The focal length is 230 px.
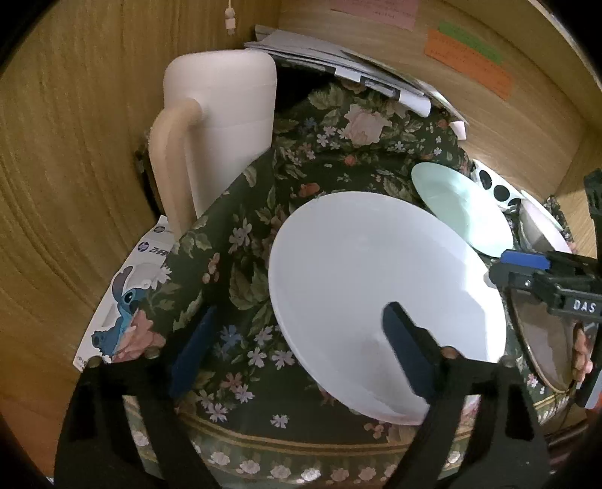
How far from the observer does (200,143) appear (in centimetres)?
12.6

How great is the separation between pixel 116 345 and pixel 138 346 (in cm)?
3.5

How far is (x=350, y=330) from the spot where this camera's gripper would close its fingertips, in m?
0.037

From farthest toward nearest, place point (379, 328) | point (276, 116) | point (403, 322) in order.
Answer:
point (276, 116), point (379, 328), point (403, 322)

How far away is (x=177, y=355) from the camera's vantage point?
0.224 feet

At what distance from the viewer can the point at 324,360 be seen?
10.5 cm

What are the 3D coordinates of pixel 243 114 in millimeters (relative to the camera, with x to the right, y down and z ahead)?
(-35, -80, 124)

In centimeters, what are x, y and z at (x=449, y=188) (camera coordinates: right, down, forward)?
(23.2, -8.5, 30.0)

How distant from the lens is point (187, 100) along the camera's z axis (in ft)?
0.320

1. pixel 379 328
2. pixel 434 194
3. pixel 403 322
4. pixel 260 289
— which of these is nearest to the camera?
pixel 403 322

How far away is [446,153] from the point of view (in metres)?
0.286

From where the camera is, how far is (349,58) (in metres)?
0.196

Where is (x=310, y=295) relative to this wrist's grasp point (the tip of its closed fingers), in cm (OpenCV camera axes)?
(0.6, -0.3, 0.5)

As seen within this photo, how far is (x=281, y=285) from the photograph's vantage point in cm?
12.7

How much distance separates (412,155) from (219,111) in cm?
28.4

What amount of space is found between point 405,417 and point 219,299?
0.125 meters

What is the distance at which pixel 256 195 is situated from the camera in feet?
0.508

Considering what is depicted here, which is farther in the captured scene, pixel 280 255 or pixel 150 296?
pixel 280 255

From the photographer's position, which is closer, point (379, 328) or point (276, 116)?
point (379, 328)

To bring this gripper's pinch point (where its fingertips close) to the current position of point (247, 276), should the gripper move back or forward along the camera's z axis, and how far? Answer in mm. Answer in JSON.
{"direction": "forward", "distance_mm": 36}

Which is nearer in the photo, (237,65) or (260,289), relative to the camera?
(237,65)

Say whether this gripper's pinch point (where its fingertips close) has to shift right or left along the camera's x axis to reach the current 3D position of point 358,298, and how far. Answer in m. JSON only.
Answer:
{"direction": "right", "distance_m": 0.040}

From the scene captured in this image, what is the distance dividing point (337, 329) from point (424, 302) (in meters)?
0.082

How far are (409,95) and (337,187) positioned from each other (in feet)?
0.443

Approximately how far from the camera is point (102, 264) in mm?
111

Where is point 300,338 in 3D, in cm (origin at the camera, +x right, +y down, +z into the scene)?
(0.0, 4.7, 10.7)

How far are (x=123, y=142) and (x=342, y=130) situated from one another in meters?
0.235
